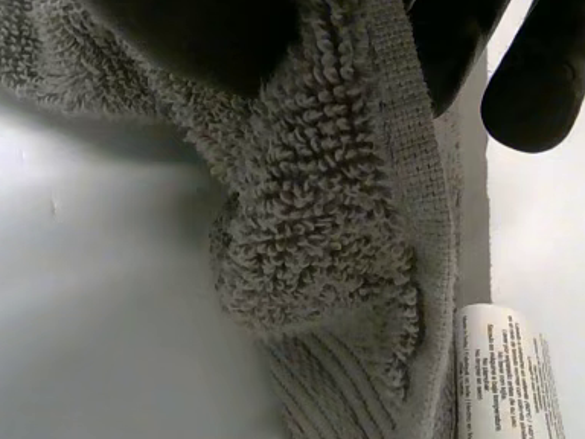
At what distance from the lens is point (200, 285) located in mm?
160

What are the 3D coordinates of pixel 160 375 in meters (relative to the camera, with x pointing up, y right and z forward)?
(-0.036, -0.031, 0.149)

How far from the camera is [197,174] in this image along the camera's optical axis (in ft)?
0.563

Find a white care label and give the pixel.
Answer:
(514, 392)

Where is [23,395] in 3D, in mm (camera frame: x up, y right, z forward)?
(-37, -58, 138)

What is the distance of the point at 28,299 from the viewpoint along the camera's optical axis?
0.145 meters

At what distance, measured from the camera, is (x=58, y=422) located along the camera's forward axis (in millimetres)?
138

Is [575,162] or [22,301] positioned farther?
[575,162]

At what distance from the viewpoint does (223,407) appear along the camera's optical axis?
0.494 feet

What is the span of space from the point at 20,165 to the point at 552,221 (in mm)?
209

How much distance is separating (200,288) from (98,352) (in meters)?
0.028

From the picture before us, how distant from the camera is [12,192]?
153mm

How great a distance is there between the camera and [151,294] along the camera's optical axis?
15.5 cm

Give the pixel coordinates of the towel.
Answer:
(313, 177)

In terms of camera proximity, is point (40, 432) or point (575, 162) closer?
point (40, 432)

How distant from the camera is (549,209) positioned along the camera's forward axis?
26.0 centimetres

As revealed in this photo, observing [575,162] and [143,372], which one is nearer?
[143,372]

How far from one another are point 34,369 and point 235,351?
0.150 feet
